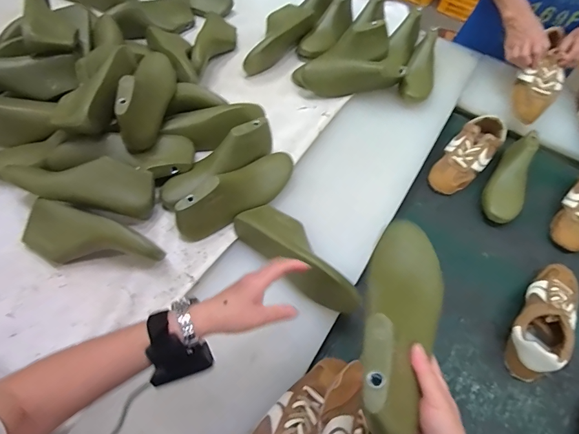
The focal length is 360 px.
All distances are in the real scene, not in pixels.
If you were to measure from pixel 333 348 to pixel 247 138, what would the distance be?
432mm

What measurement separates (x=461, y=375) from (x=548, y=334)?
182 millimetres

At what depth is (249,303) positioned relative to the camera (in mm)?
414

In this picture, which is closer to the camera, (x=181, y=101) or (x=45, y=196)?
(x=45, y=196)

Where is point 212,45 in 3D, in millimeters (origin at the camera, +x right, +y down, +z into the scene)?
(-190, -426, 895)

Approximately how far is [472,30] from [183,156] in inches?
38.11

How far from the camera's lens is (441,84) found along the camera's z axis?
3.247 ft

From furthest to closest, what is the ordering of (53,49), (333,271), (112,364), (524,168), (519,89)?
(519,89), (524,168), (53,49), (333,271), (112,364)

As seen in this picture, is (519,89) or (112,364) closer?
(112,364)

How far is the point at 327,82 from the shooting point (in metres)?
0.90

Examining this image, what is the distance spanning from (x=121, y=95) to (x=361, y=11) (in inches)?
29.23

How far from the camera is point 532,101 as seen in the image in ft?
2.96

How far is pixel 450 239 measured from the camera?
79.0cm

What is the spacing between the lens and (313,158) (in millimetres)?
794

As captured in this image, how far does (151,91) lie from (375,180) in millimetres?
484

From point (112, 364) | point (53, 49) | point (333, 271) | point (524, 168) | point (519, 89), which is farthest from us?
point (519, 89)

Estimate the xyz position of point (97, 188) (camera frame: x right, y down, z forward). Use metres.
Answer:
(-0.332, -0.050, 0.623)

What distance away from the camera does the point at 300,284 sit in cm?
63.4

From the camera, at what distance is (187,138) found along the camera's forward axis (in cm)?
74.9

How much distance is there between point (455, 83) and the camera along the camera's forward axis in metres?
1.00

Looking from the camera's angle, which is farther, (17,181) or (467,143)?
(467,143)

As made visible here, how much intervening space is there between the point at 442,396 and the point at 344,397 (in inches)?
6.53

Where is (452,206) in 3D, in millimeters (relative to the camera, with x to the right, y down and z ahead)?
(378, -23, 835)
